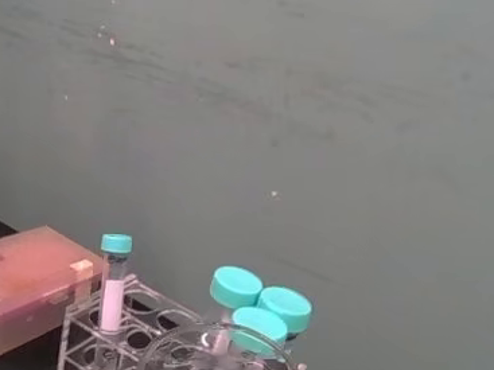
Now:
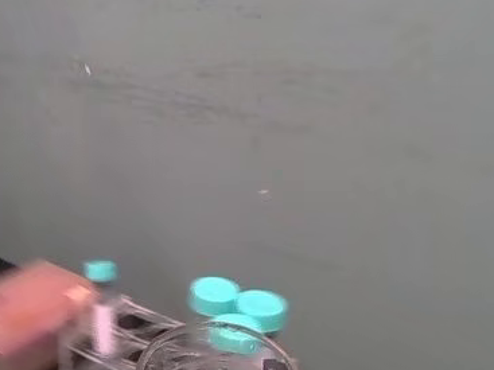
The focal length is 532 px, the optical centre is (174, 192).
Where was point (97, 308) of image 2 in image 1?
[107, 283]
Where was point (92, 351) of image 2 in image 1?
[98, 328]
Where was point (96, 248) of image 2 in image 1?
[89, 225]
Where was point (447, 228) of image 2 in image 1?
[458, 258]
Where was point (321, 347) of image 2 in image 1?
[306, 360]
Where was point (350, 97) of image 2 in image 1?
[382, 111]
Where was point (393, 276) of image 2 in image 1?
[394, 299]
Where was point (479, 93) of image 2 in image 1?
out of view
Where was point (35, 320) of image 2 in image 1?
[36, 287]
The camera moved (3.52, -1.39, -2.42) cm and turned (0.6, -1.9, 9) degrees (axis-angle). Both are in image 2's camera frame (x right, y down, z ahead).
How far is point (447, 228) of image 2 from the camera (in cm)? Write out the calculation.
Same point in image 1: (458, 258)
Lens distortion: small
Without the rotation = (458, 258) rotated by (-0.6, 1.9, -9) degrees = (489, 217)
Disparity in x = 489 - 447 = 42 px
Pixels from centre = 489 - 174 = 315 px
Depth = (focal length × move right - pixels from centre × move ahead) / disparity = (532 × 3.52 - 315 × (-2.42)) / 42 = (1872.64 - (-762.3)) / 42 = 2634.94 / 42 = 62.7 cm
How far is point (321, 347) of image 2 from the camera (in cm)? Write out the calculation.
Same point in image 1: (306, 360)
Lens distortion: small
Without the rotation = (306, 360) rotated by (-0.6, 1.9, -9) degrees = (351, 343)
Disparity in x = 351 - 321 = 30 px
Pixels from centre = 351 - 174 = 177 px
Depth = (focal length × move right - pixels from centre × move ahead) / disparity = (532 × 3.52 - 177 × (-2.42)) / 30 = (1872.64 - (-428.34)) / 30 = 2300.98 / 30 = 76.7 cm
